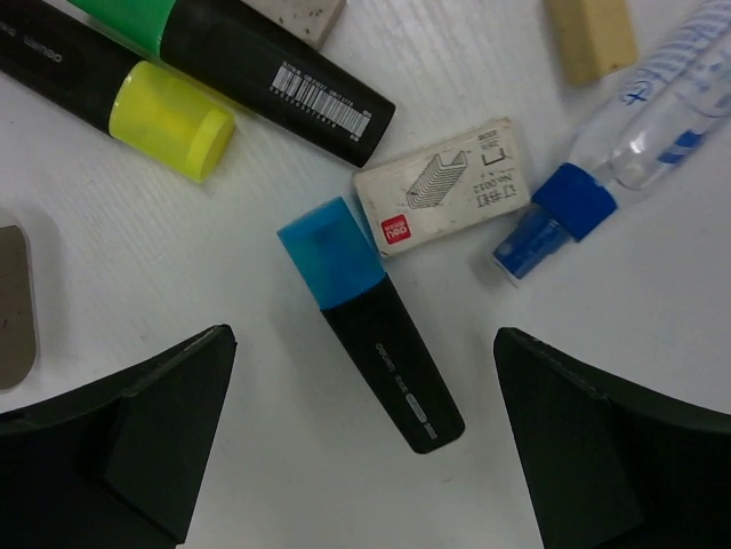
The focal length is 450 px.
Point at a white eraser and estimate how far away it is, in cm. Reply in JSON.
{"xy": [463, 182], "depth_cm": 14.6}
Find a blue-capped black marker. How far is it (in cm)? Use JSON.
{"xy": [361, 305], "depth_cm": 15.6}
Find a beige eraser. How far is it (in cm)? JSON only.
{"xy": [595, 34], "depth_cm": 12.9}
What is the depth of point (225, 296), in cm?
17.1
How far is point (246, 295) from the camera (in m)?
0.171
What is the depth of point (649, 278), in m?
0.169
